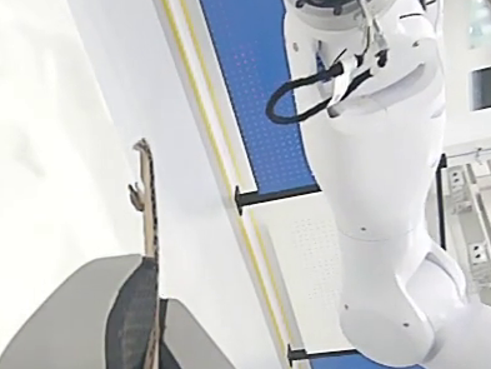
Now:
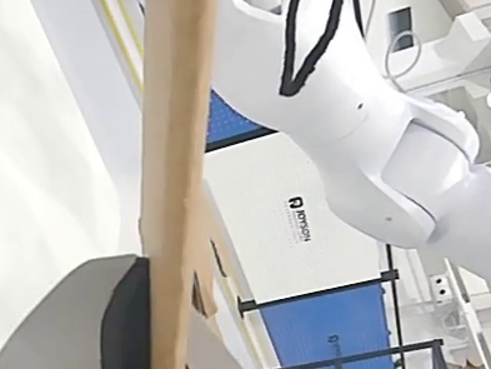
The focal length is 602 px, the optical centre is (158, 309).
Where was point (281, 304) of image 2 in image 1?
[332, 356]
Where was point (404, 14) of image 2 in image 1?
[488, 73]
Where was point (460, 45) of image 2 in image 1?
out of view
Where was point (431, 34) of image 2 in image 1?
out of view
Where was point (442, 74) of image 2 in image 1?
out of view
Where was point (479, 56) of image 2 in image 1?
out of view
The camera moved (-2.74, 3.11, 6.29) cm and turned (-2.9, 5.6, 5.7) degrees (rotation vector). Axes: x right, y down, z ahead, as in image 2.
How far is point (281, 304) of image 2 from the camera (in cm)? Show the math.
In image 1: (332, 356)
Lens distortion: small
Corrected for the turn = (332, 356) rotated by (2.9, -5.6, -5.7) degrees = (272, 311)
Shift in x = 272 - 281 = -9 px, too small to triangulate
Depth: about 394.8 cm
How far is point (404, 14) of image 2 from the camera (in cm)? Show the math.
In image 1: (488, 73)
Lens distortion: too large to triangulate
Depth: about 567.9 cm
